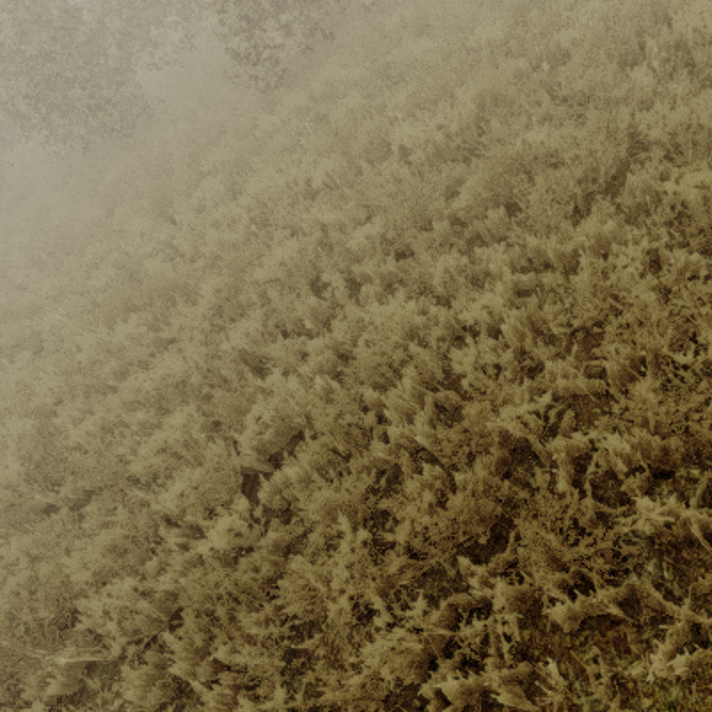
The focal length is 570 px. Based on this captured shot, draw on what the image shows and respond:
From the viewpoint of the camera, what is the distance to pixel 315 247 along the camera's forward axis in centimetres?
689

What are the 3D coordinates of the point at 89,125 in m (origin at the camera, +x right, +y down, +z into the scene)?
(-5.38, -4.79, 12.11)

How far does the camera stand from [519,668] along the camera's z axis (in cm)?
326

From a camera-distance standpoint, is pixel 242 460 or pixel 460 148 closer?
pixel 242 460

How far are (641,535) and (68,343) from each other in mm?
7564

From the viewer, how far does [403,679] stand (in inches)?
148

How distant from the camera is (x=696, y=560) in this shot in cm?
321

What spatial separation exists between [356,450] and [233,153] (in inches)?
239

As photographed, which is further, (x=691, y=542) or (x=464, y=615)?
(x=464, y=615)

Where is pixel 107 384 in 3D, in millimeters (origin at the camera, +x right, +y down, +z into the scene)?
(-3046, 321, 7554)

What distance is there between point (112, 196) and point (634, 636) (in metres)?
10.5

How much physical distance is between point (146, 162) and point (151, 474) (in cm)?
686

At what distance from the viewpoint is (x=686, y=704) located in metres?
2.92

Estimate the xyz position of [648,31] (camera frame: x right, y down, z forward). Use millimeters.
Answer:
(3325, -3684, 5873)

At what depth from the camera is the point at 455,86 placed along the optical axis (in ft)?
22.9

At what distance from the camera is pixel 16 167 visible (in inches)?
652

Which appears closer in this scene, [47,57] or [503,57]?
[503,57]

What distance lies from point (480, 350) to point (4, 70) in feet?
37.6

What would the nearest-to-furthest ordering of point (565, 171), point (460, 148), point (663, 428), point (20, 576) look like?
point (663, 428) → point (565, 171) → point (20, 576) → point (460, 148)

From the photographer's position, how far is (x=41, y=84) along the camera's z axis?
37.2 ft

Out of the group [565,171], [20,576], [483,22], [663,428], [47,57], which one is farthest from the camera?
[47,57]

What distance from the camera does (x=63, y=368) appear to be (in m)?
8.18

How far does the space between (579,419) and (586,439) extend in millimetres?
473
